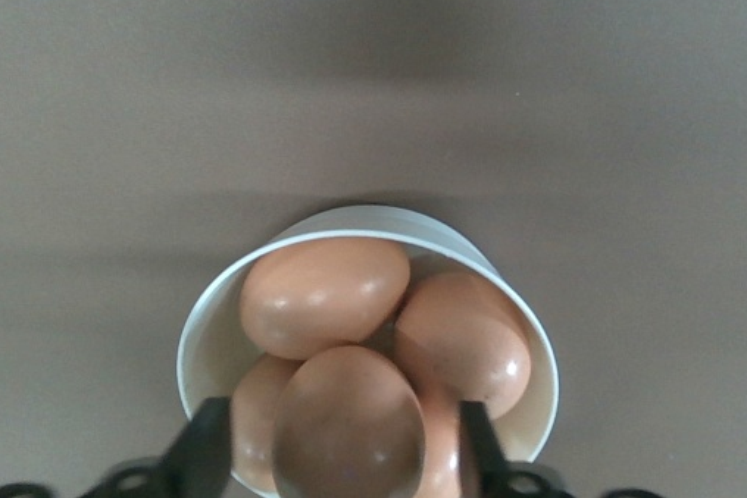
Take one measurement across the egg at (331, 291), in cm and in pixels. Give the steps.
Real size ≈ 5.5 cm
Edge pixels: (242, 320), (408, 266)
Apparent size = sqrt((408 - 242)^2 + (320 - 266)^2) = 175 px
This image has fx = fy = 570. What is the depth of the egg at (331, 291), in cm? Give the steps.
Depth = focal length * real size / apparent size = 570 * 5.5 / 175 = 17.9 cm
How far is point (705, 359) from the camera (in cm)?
21.7
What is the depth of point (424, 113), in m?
0.183
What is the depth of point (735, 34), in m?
0.168
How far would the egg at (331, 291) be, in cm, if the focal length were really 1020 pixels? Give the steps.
Depth = focal length * real size / apparent size = 1020 * 5.5 / 175 = 32.1 cm
